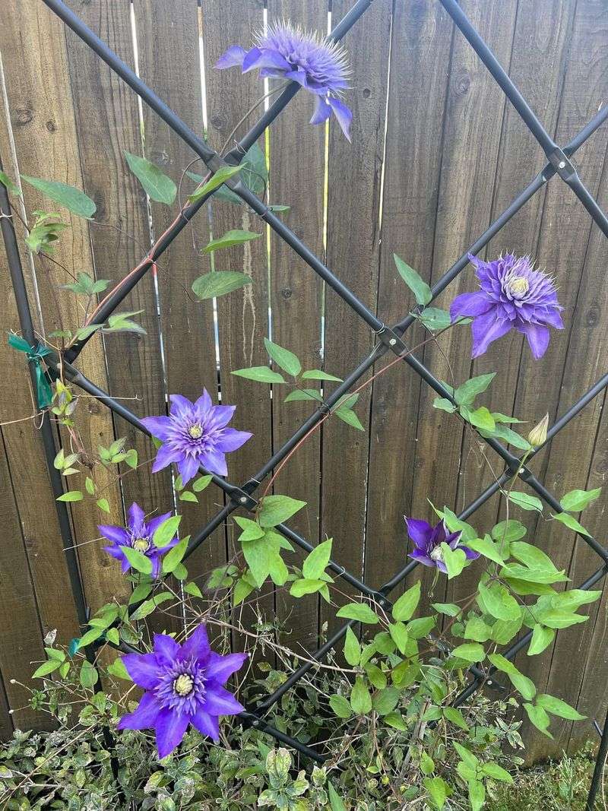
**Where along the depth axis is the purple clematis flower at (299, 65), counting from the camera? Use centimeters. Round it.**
Estimated at 65 cm.

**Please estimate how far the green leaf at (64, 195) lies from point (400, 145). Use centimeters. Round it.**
Somewhere around 62 cm.

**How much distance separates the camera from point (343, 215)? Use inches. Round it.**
Roughly 43 in.

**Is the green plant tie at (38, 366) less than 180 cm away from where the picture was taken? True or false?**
true

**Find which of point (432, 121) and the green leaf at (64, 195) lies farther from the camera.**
Point (432, 121) lies farther out.

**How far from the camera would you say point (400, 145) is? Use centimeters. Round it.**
109 cm.

